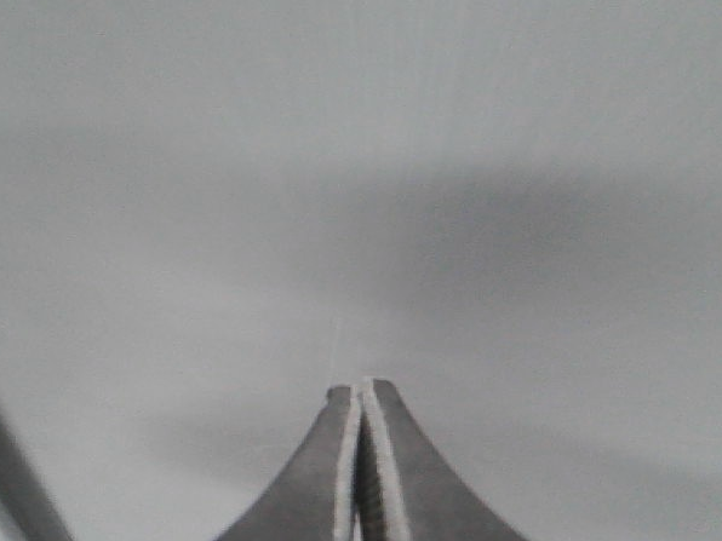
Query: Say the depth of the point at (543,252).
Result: 14.5 centimeters or so.
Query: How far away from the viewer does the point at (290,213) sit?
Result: About 15.1 centimeters.
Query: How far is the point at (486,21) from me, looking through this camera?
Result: The depth is 11.7 centimeters.
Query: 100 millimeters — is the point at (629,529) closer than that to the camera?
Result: nope
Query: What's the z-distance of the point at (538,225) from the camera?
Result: Approximately 14.1 centimeters.
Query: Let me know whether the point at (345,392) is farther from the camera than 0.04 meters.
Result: yep
